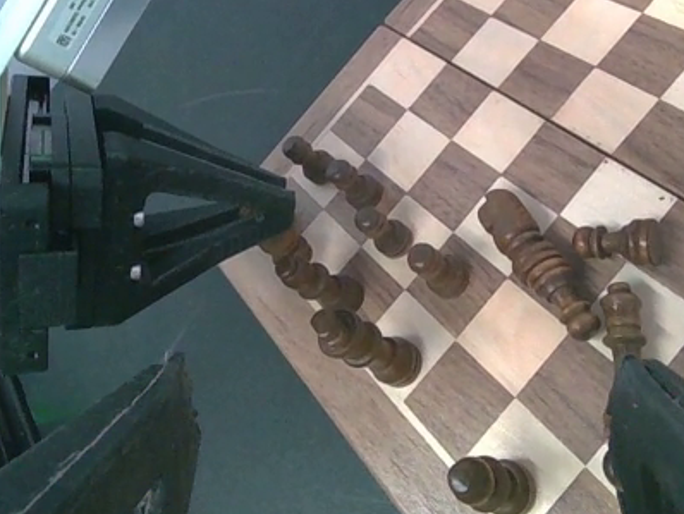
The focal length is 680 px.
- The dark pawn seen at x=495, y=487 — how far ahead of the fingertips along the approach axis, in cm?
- About 5.9 cm
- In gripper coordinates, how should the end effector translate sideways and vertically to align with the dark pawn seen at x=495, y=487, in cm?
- Right: 2.8 cm, down: 9.3 cm
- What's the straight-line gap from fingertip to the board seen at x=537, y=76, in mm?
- About 208 mm
